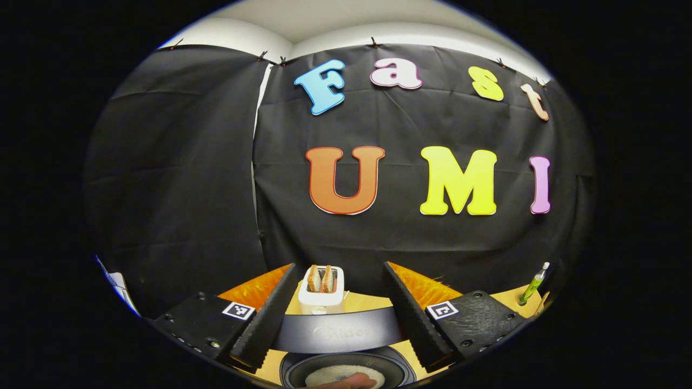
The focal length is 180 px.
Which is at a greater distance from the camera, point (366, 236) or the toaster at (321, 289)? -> point (366, 236)
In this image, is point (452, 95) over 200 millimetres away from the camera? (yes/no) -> yes
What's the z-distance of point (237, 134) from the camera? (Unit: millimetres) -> 636 millimetres
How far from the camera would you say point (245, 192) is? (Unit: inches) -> 27.6 inches
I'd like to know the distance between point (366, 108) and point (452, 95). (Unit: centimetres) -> 41.1 centimetres
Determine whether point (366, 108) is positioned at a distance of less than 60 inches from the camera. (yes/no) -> yes
